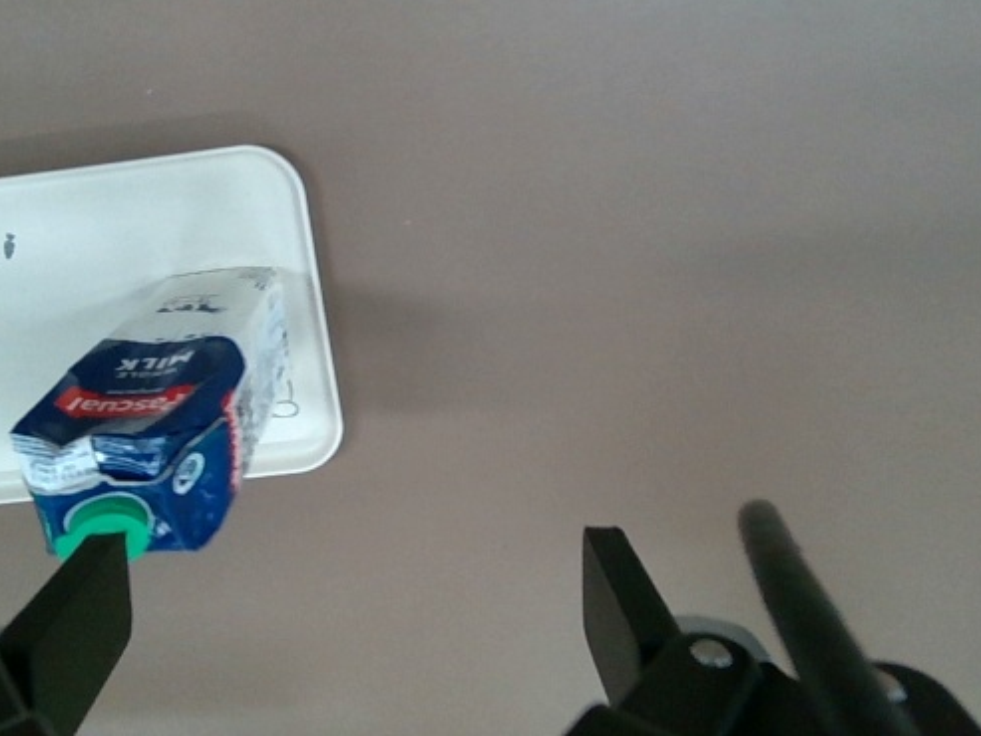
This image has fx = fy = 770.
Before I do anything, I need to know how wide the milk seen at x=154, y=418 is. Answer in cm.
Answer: around 9.6 centimetres
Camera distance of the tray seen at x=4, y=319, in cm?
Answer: around 49.0 centimetres
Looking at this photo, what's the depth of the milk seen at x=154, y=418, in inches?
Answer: around 12.4 inches
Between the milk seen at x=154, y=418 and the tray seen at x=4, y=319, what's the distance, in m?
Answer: around 0.235 metres
